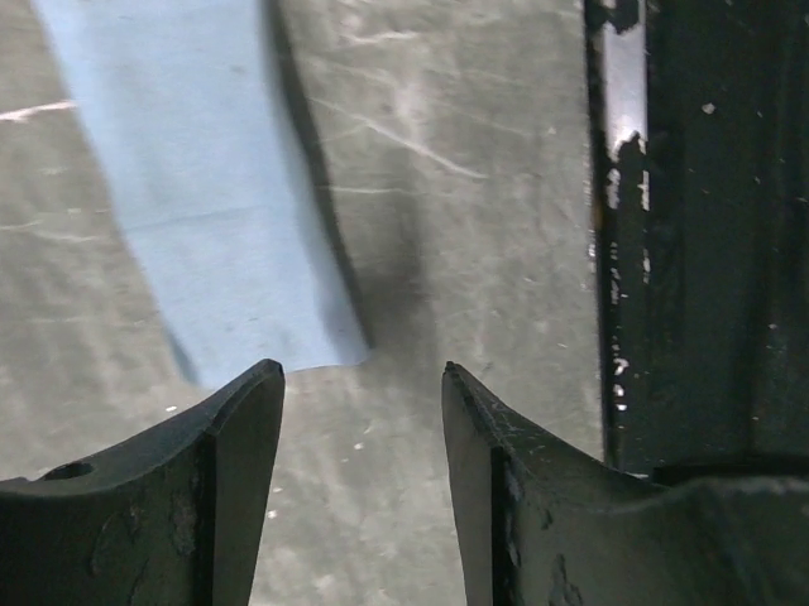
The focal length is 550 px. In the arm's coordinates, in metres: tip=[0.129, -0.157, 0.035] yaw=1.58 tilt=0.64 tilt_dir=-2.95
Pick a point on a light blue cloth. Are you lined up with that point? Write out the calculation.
Light blue cloth: pixel (166, 62)
Spot straight below the gripper: (376, 338)
Gap right in the image: about -0.062 m
Gap up in the image: about 0.084 m
Image right, in the arm's axes = (cos(yaw), sin(yaw)) = (cos(1.58), sin(1.58)) = (-0.009, 1.000)
Image up, in the arm's axes = (-sin(yaw), cos(yaw)) = (-1.000, -0.009)
Move = gap right * image right + gap up * image up = -0.062 * (-0.009, 1.000) + 0.084 * (-1.000, -0.009) = (-0.083, -0.063) m
Target = tip + move = (0.129, -0.157) + (-0.083, -0.063) = (0.046, -0.220) m
Distance to move = sqrt((-0.083)^2 + (-0.063)^2) = 0.104 m
Lined up (within 0.02 m)? 0.104 >= 0.02, so no
